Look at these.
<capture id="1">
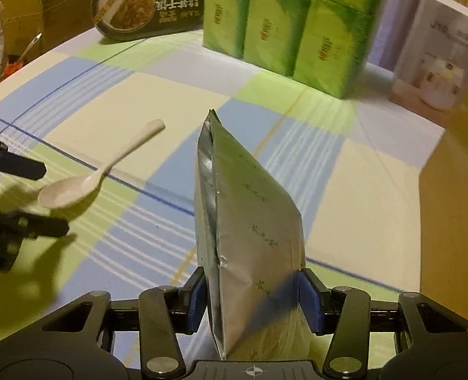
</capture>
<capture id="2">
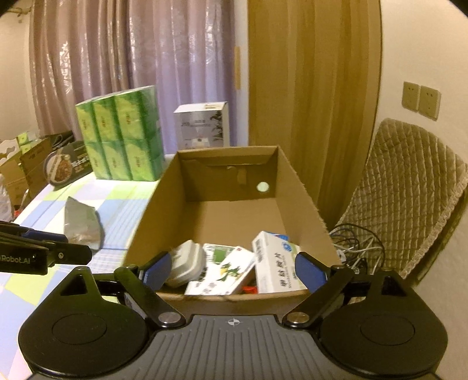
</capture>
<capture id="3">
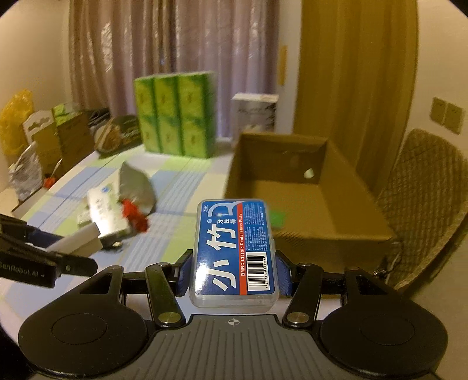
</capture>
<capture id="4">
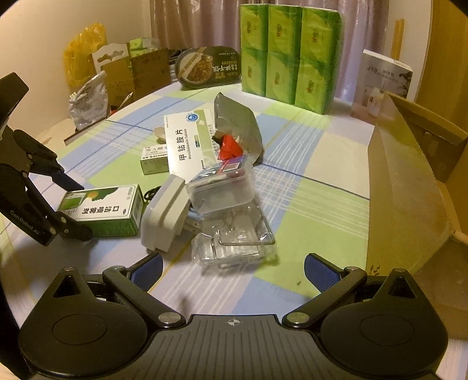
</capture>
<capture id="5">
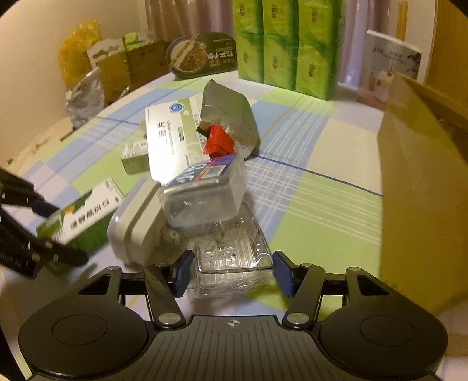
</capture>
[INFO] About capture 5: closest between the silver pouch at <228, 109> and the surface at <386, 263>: surface at <386, 263>
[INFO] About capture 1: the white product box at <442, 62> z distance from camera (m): 0.34
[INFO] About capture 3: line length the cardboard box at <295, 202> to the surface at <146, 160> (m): 0.48
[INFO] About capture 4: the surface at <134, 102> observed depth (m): 0.54
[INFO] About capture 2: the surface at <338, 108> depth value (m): 0.66
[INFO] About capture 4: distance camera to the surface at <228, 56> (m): 0.58
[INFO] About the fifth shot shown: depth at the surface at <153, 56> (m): 1.05
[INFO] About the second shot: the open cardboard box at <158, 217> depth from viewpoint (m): 0.31
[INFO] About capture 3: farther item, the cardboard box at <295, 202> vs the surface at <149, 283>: cardboard box at <295, 202>
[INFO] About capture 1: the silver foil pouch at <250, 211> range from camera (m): 0.13
